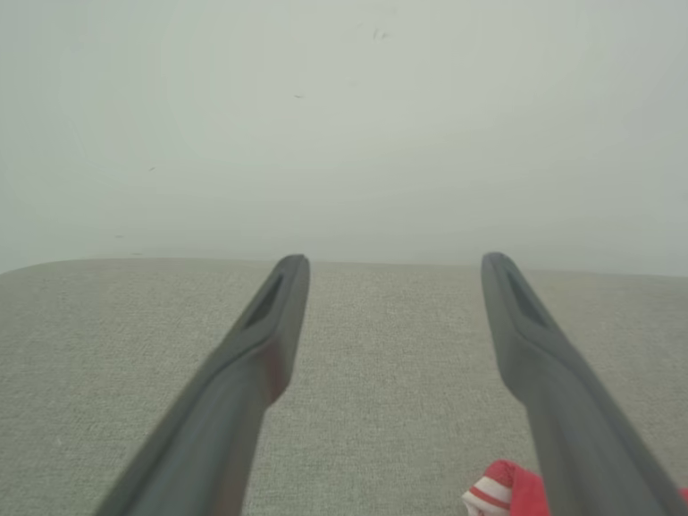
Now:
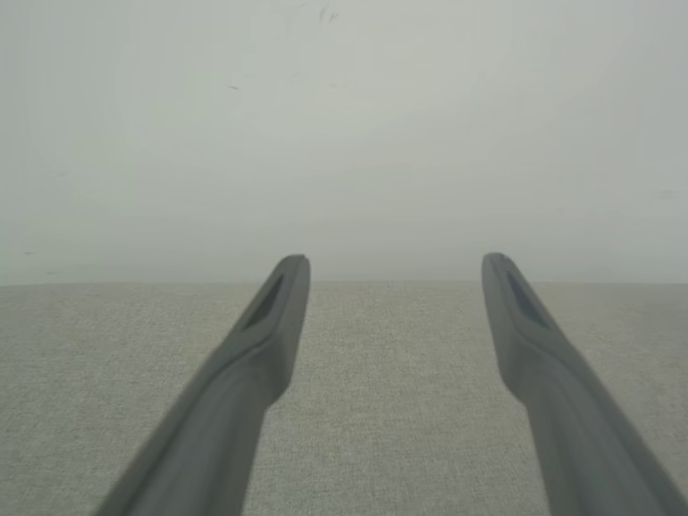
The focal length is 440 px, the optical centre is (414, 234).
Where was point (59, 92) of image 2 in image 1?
[152, 101]
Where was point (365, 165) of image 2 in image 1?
[408, 166]
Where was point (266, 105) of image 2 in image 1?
[324, 113]
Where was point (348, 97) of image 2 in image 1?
[394, 106]
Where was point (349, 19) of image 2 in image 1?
[397, 38]
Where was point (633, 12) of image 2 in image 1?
[654, 28]
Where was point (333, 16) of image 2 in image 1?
[383, 36]
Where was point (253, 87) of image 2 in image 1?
[313, 97]
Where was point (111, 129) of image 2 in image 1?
[193, 133]
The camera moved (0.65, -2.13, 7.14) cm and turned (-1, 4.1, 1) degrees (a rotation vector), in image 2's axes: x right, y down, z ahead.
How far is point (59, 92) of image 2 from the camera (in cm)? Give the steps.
Match in image 1: (152, 101)
Lens distortion: too large to triangulate
Estimated depth ≈ 49.0 cm
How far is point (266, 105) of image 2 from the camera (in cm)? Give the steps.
Match in image 1: (324, 113)
Lens distortion: small
Without the rotation = (324, 113) rotated by (1, -4.1, -1) degrees = (288, 104)
Disparity in x = 288 - 266 = 22 px
Pixels from centre = 288 - 414 = -126 px
Depth = (focal length · move right - pixels from centre · move ahead) / disparity = (440 · 0.65 - (-126) · 7.14) / 22 = (286 - (-899.64)) / 22 = 1185.64 / 22 = 53.9 cm
